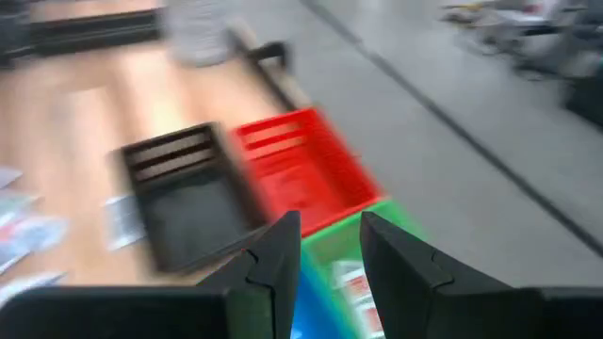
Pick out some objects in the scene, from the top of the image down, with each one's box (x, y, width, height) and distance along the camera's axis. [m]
- red plastic bin: [235, 108, 146, 128], 0.406 m
- black plastic bin: [122, 123, 147, 149], 0.347 m
- clear plastic packet: [106, 195, 39, 55], 0.325 m
- green plastic bin: [302, 200, 123, 138], 0.313 m
- clear plastic packet: [2, 215, 66, 37], 0.308 m
- blue plastic bin: [291, 251, 64, 88], 0.270 m
- red and white packet: [341, 268, 31, 36], 0.297 m
- clear plastic packet: [0, 273, 66, 34], 0.277 m
- red and white packet: [355, 299, 29, 40], 0.282 m

